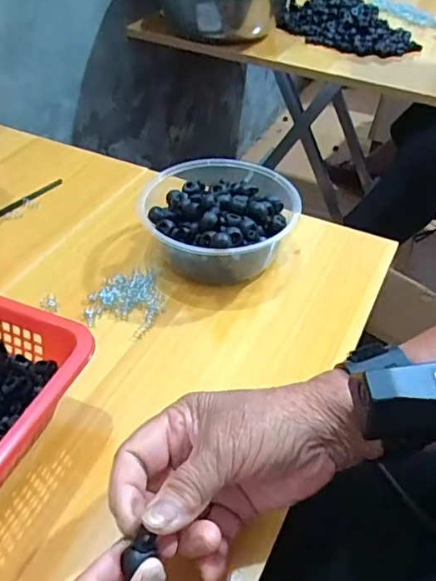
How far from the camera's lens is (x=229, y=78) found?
4.389ft

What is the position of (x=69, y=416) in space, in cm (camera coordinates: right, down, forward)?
(-10.5, 9.0, 37.8)

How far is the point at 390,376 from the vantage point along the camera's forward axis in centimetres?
24.4

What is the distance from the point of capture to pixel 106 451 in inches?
14.19

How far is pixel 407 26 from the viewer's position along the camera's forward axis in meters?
1.015

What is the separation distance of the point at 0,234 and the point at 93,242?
0.297 feet

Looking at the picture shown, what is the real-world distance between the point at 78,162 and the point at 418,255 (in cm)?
92.4

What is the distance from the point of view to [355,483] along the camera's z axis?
1.057 ft

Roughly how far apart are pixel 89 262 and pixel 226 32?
579 mm

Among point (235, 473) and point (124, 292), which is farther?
point (124, 292)

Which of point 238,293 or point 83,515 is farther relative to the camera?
point 238,293

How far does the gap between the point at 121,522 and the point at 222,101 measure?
4.224 ft

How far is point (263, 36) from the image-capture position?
3.023 ft

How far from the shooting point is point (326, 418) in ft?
0.918

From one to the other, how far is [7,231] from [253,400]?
0.352 m

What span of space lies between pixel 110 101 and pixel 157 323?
0.648 meters

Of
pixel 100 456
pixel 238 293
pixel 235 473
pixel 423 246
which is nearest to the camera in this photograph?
pixel 235 473

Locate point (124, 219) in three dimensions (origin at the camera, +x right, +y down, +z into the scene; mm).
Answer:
(-95, -72, 549)

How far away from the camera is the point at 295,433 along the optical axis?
27.3cm

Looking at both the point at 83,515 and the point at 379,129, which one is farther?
the point at 379,129

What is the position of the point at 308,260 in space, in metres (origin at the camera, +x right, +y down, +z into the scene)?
(0.088, -0.029, 0.503)

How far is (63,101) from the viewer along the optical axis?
2.856ft

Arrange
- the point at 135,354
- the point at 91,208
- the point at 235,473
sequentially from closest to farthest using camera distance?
the point at 235,473 < the point at 135,354 < the point at 91,208
